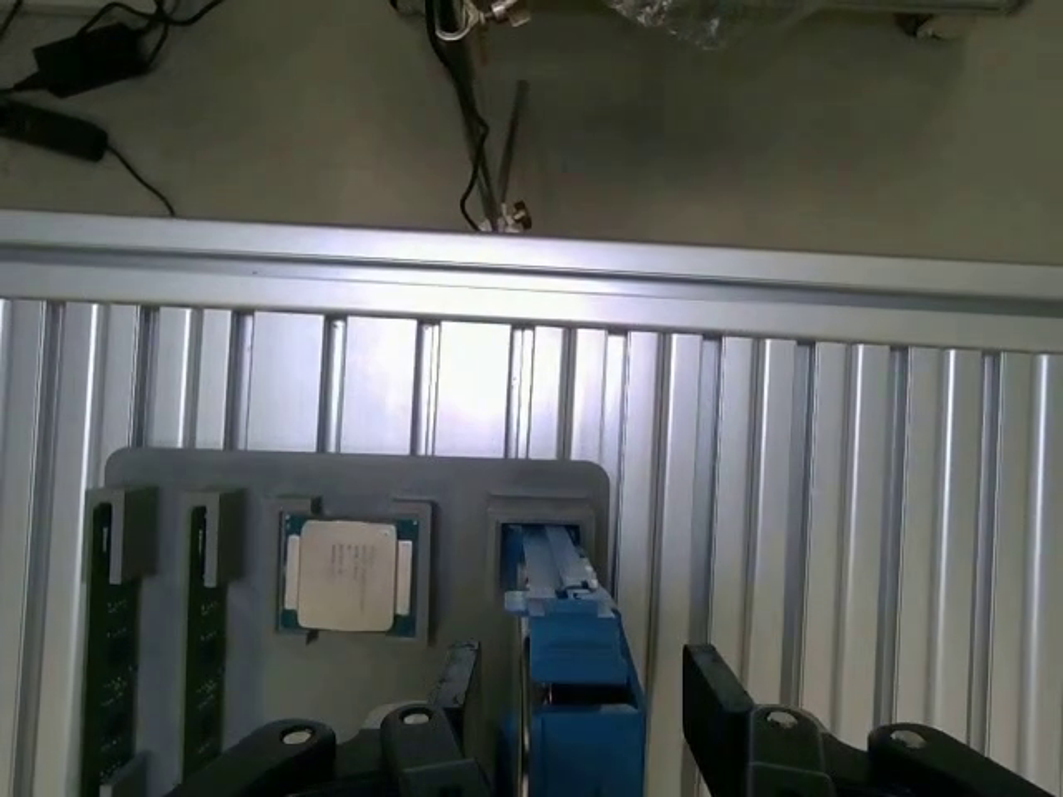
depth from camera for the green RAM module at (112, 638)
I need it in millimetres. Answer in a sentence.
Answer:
From the lens, the green RAM module at (112, 638) is about 246 mm away.
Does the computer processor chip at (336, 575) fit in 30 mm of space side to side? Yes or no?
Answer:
no
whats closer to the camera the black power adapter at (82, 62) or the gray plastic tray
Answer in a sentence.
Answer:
Of the two, the black power adapter at (82, 62) and the gray plastic tray, the one nearest the camera is the gray plastic tray.
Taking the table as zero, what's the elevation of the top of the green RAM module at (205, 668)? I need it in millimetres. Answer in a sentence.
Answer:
Measured up from the table, the highest point of the green RAM module at (205, 668) is at 28 mm.
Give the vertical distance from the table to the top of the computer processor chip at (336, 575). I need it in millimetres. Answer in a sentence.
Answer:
Measured up from the table, the highest point of the computer processor chip at (336, 575) is at 23 mm.
